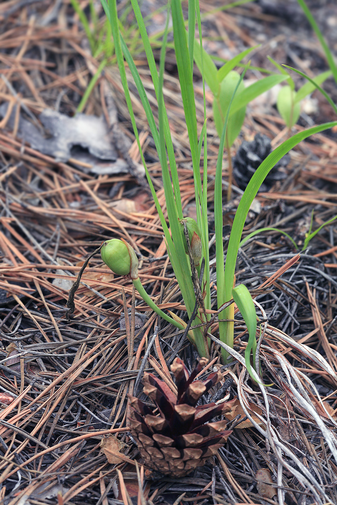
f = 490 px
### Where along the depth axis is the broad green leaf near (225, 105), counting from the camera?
The depth is 28.8 centimetres.

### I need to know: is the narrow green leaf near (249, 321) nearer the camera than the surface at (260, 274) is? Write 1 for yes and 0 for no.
1

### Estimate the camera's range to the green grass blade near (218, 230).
Somewhere near 21.8 centimetres.

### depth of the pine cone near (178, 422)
I'd say 19.8 centimetres.

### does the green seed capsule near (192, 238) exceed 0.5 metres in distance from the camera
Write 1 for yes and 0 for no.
0

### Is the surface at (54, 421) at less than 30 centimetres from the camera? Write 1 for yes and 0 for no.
1

